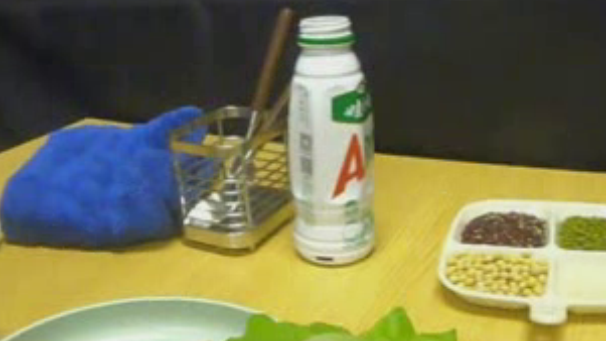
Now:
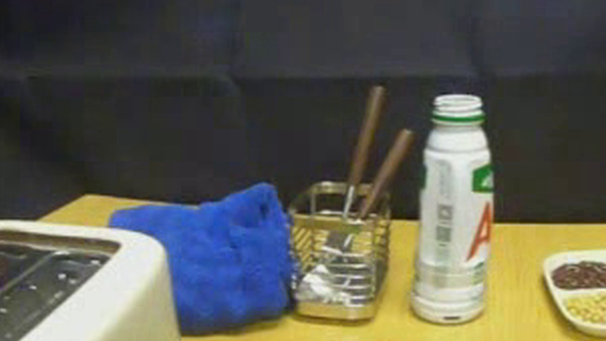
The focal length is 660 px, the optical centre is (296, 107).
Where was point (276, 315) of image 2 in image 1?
[161, 237]
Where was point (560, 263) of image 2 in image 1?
[484, 211]
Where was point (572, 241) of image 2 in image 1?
[520, 187]
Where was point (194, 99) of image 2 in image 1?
[175, 29]
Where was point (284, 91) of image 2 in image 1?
[253, 20]
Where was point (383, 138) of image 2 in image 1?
hidden
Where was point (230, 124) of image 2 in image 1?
[207, 52]
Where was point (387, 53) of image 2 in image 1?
out of view
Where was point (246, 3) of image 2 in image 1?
out of view
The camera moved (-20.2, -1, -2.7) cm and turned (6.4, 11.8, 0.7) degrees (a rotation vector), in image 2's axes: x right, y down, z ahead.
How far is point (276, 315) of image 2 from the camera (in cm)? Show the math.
Same point in image 1: (161, 237)
Lens distortion: too large to triangulate
Depth by eye ≈ 50.6 cm
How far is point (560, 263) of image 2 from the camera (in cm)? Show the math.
Same point in image 1: (484, 211)
Lens distortion: too large to triangulate
Depth by eye ≈ 57.4 cm
